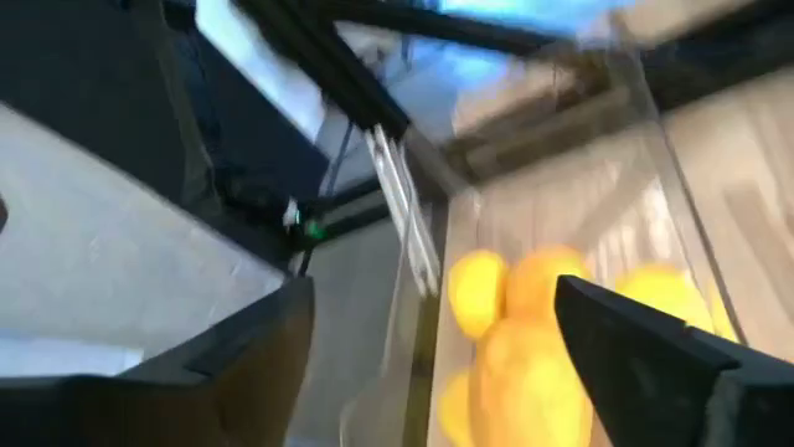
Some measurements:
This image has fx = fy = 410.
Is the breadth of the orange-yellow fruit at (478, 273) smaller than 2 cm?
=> nope
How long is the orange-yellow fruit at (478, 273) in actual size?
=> 6.0 cm
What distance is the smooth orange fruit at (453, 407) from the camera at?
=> 24.3 cm
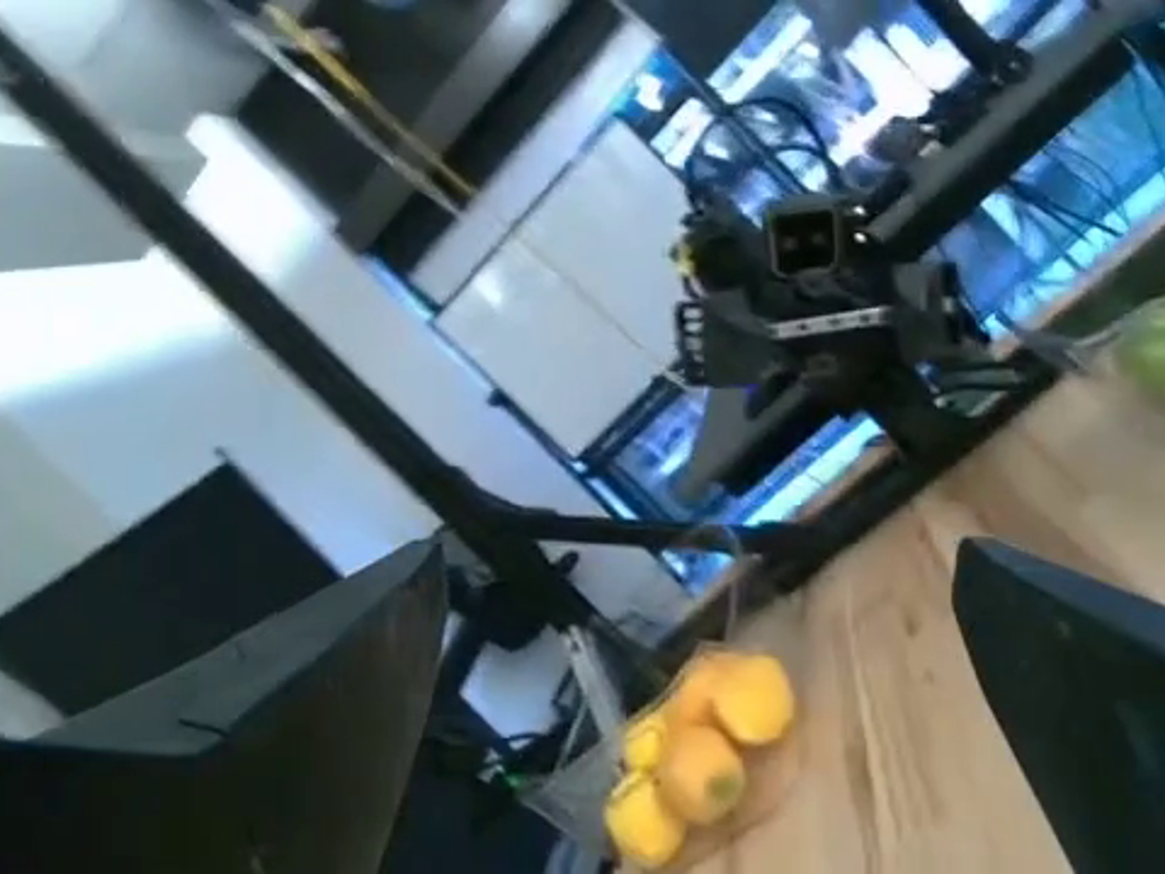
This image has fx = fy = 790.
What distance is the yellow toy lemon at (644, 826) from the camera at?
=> 51.2 cm
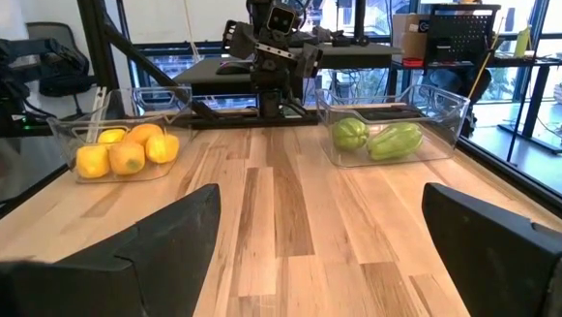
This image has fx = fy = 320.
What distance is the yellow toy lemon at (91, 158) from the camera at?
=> 49.5 cm
